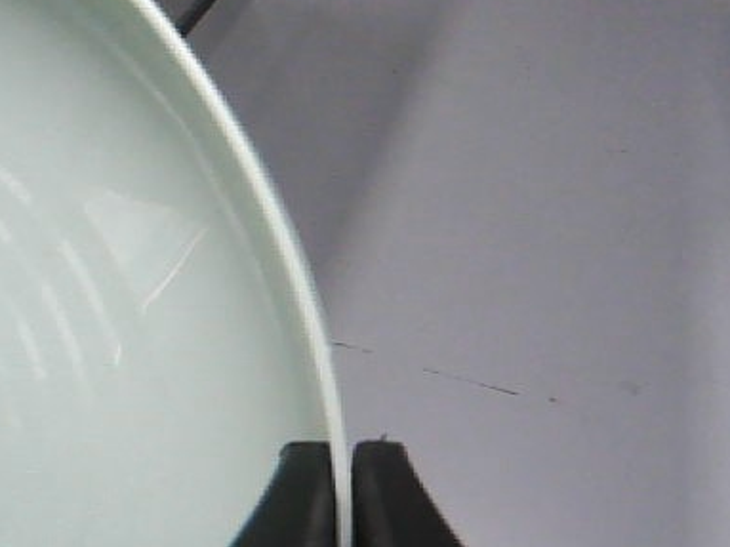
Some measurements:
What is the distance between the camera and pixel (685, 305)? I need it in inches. 65 inches
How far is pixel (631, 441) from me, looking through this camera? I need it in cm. 141 centimetres
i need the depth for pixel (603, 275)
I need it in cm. 168 centimetres
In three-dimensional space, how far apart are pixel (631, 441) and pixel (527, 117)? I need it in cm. 88 centimetres
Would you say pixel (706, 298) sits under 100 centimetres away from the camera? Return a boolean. False
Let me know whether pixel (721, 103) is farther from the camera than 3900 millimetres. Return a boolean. False
